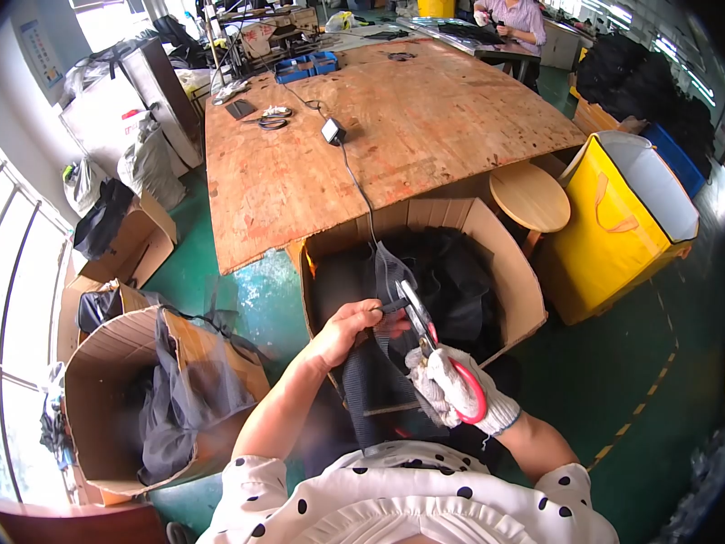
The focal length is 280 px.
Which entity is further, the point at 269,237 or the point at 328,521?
the point at 269,237

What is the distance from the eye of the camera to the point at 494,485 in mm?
209

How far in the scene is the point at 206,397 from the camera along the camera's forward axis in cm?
46.4

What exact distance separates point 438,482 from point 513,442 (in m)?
0.122

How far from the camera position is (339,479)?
24.7 cm

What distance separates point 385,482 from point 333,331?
0.192 m

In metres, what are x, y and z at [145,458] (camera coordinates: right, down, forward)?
(-0.501, 0.437, 0.389)

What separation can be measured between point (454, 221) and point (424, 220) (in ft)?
0.313

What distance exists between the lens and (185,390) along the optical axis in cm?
47.5

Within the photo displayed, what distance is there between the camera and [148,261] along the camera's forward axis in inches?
58.79

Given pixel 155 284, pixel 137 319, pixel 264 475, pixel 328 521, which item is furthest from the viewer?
pixel 155 284

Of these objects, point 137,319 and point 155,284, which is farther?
point 155,284

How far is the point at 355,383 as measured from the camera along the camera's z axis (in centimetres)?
35.1

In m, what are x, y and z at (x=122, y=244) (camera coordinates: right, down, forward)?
(-1.668, -0.202, 1.409)

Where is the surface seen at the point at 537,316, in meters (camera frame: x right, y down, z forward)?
(0.428, 0.105, 0.577)

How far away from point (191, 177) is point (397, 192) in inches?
78.75

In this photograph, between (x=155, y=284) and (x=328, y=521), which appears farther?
(x=155, y=284)

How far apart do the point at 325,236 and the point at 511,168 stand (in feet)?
2.076

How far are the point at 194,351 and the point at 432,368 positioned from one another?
0.623 meters

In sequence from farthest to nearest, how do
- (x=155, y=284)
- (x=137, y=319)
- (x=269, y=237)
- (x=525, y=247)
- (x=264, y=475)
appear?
(x=155, y=284) → (x=525, y=247) → (x=137, y=319) → (x=269, y=237) → (x=264, y=475)

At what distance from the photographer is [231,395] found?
0.444 m

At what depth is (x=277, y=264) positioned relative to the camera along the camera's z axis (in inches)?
54.05

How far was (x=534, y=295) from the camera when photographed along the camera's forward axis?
58.8 centimetres
